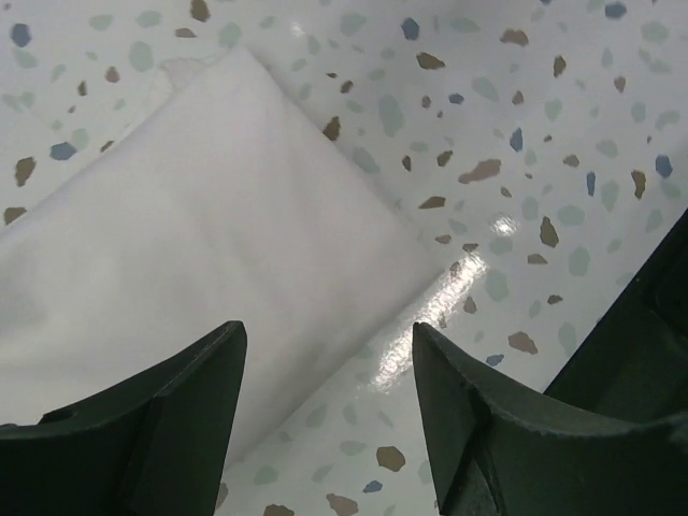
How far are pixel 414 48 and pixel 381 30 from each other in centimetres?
2.6

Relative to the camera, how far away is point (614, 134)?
0.284 metres

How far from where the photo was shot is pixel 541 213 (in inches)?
10.90

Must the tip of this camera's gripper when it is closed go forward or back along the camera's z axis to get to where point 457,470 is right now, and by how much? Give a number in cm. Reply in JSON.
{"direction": "back", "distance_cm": 5.8}

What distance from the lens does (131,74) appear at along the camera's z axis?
0.880 ft

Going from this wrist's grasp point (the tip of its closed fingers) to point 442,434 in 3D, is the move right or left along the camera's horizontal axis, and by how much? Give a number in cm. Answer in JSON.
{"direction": "right", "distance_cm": 3.1}

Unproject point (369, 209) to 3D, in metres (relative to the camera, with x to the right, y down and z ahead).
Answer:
(0.011, -0.031, 0.252)

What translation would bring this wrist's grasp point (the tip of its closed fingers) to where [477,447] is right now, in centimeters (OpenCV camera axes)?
(3.2, 1.0, -7.1)

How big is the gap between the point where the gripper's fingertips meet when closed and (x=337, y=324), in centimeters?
10.9

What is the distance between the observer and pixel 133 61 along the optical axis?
269 mm

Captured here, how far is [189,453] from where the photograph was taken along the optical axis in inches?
3.70

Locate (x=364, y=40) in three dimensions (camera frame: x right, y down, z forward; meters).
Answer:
(0.009, -0.148, 0.279)

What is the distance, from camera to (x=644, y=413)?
266 millimetres

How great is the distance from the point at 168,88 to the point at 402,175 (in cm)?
16.2

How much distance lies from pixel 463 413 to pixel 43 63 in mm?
325

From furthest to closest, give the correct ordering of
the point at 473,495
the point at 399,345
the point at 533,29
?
the point at 533,29
the point at 399,345
the point at 473,495

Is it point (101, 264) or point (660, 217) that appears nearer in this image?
point (101, 264)

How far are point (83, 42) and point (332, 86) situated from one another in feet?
0.536

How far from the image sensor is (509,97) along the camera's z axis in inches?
11.10

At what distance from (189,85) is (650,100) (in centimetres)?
31.0

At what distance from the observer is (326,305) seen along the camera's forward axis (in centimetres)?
25.3

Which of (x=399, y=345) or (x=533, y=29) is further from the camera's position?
(x=533, y=29)

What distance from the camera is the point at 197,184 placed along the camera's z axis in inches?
9.84

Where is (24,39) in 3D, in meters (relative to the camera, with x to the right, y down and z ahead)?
(-0.209, -0.142, 0.266)

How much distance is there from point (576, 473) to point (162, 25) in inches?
12.74

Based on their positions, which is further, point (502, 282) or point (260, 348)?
point (502, 282)

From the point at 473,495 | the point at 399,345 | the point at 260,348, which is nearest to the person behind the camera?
the point at 473,495
